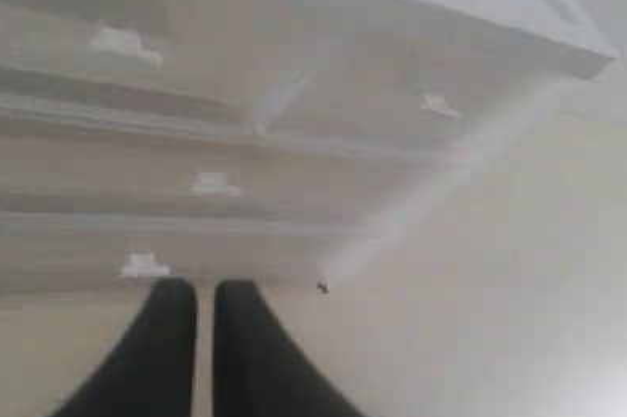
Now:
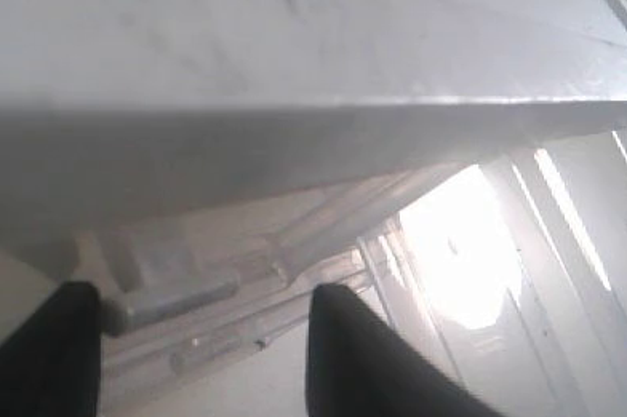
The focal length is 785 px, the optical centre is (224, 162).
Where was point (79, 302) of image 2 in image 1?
on the gripper
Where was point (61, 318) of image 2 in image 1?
on the gripper
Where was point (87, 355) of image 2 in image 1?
on the gripper
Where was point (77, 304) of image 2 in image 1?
on the gripper
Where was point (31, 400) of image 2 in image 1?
on the gripper
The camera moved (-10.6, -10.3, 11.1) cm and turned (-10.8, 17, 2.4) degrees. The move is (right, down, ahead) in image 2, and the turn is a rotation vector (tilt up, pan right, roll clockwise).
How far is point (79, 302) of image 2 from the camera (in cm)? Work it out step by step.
Match in image 1: it moves with the camera, so can't triangulate
Estimated depth ~ 10.6 cm
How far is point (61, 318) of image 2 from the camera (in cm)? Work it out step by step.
Match in image 1: it moves with the camera, so can't triangulate
Estimated depth ~ 10.0 cm
